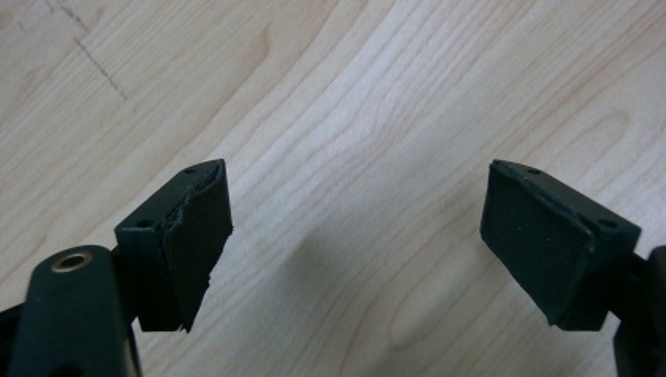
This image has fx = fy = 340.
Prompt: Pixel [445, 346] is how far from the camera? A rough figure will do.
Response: The camera is 10cm from pixel [445, 346].

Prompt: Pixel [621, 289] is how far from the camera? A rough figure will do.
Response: The camera is 7cm from pixel [621, 289].

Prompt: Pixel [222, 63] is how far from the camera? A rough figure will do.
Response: The camera is 15cm from pixel [222, 63].

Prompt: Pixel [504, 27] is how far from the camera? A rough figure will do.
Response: The camera is 13cm from pixel [504, 27].

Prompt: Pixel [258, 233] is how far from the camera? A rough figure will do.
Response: The camera is 12cm from pixel [258, 233].

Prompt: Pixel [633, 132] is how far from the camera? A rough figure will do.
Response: The camera is 11cm from pixel [633, 132].

